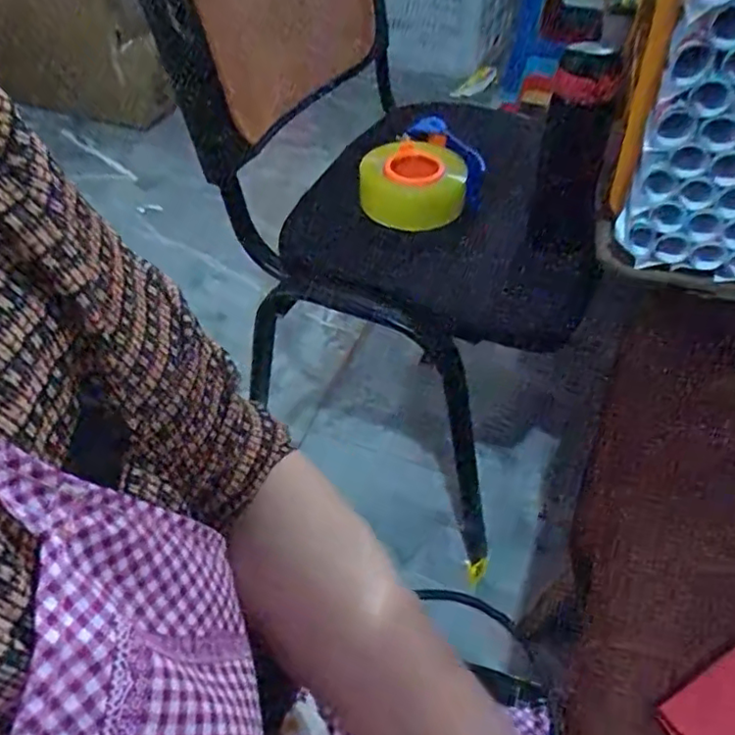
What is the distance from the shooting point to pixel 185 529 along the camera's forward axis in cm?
23.8

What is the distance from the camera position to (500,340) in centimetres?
84.5

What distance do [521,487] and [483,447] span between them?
0.283ft

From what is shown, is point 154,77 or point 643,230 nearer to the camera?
point 643,230

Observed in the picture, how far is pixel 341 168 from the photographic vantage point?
78.1cm

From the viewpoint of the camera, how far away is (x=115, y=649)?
0.596 feet

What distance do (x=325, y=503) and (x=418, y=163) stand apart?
0.566 metres

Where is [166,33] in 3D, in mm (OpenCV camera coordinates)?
(-204, -338, 623)

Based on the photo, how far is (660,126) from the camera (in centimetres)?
45.6

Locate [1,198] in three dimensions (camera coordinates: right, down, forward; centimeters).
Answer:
(-10.8, -5.0, 18.1)

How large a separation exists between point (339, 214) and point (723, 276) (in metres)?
0.475

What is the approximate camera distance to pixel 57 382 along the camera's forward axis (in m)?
0.202

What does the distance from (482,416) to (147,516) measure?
792 millimetres

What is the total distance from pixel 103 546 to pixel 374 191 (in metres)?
0.635

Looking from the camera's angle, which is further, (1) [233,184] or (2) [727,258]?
(1) [233,184]

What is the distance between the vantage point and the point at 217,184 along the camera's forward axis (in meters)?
0.738

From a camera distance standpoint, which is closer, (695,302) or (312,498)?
(312,498)

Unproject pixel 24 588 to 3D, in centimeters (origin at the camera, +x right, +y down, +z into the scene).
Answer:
(-9.5, 6.2, 17.1)

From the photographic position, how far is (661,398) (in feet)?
2.439

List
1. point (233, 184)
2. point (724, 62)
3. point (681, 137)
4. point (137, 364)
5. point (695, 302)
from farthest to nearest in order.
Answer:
1. point (233, 184)
2. point (695, 302)
3. point (681, 137)
4. point (724, 62)
5. point (137, 364)

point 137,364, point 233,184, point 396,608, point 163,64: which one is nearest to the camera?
point 137,364

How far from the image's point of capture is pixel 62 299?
0.646 ft

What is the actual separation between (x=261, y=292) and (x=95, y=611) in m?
0.627
